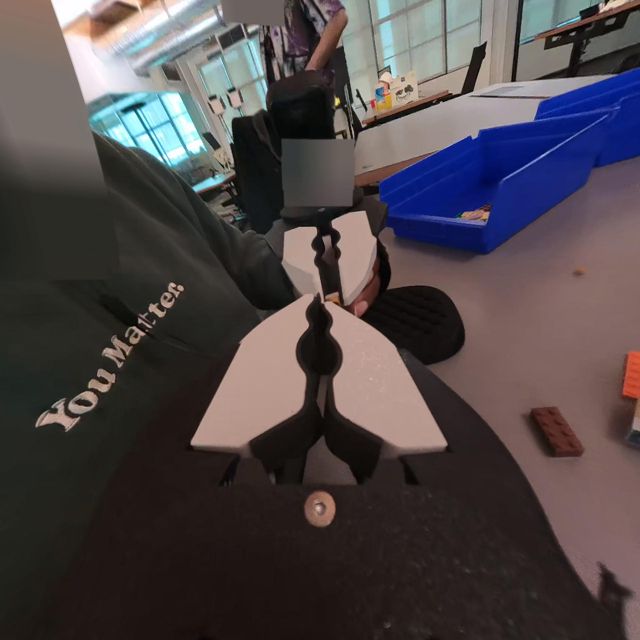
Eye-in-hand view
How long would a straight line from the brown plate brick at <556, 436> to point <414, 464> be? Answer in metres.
Around 0.19 metres.
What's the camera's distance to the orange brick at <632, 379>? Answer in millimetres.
Around 202 millimetres.
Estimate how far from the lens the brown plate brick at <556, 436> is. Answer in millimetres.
Around 184 millimetres.
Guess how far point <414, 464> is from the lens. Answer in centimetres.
Around 6 centimetres.
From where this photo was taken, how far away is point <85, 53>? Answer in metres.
Around 3.87 metres.
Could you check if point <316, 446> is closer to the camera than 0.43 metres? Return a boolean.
True
